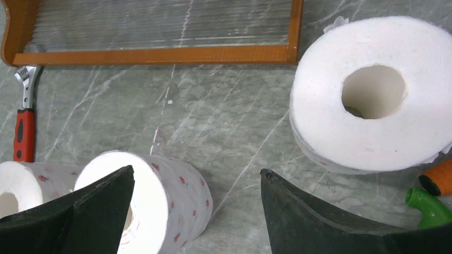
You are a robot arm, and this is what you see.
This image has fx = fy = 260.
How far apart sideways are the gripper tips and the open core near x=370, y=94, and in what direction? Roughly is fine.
14 cm right
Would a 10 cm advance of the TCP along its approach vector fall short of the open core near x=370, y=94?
no
